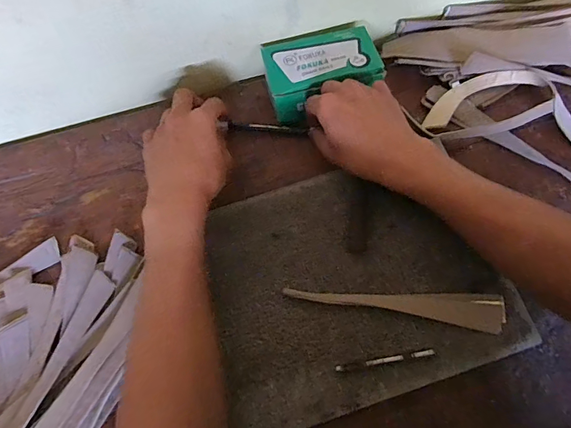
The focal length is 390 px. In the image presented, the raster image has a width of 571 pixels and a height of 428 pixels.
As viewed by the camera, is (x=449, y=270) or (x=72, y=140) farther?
(x=72, y=140)

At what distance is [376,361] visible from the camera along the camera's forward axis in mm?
334

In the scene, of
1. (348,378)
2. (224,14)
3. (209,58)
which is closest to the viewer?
(348,378)

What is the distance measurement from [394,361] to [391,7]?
1.249ft

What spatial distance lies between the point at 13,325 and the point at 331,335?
290 mm

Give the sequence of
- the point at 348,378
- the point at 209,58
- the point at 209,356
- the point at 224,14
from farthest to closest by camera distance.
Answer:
1. the point at 209,58
2. the point at 224,14
3. the point at 348,378
4. the point at 209,356

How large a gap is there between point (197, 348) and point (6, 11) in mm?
314

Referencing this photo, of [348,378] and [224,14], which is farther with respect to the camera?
[224,14]

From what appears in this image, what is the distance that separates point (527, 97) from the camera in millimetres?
417

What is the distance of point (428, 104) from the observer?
431 mm

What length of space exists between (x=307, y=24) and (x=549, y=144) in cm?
29.7

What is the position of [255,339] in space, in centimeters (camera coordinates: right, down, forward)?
(-2.6, 11.3, 35.1)

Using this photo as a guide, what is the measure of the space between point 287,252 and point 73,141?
0.936 feet

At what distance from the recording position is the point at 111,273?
15.12 inches

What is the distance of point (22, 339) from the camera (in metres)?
0.37

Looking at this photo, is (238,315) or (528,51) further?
(528,51)

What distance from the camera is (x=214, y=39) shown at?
415 mm

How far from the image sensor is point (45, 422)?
0.33 m

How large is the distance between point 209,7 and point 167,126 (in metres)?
0.12

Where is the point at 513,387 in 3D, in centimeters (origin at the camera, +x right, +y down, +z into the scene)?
(20.8, 15.8, 33.9)

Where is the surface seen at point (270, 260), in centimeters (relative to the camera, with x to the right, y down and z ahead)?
(-1.3, 4.5, 37.3)

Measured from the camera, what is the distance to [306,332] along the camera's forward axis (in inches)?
13.82

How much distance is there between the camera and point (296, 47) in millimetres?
420
